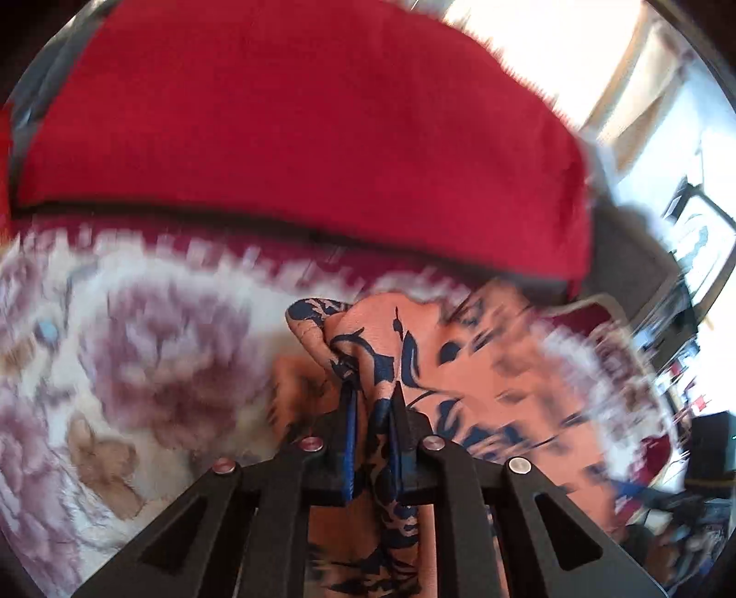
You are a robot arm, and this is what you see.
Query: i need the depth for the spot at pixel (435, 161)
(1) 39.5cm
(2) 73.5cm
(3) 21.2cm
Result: (1) 39.5cm
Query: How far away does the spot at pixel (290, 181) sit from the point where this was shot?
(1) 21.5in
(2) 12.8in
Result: (2) 12.8in
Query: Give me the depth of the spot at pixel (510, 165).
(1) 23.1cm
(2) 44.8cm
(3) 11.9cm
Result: (2) 44.8cm
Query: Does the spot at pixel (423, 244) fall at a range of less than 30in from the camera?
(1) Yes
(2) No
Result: (1) Yes
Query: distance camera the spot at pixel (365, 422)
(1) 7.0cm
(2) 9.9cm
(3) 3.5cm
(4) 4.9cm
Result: (2) 9.9cm
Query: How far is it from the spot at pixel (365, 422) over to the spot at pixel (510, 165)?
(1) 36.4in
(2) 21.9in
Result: (2) 21.9in
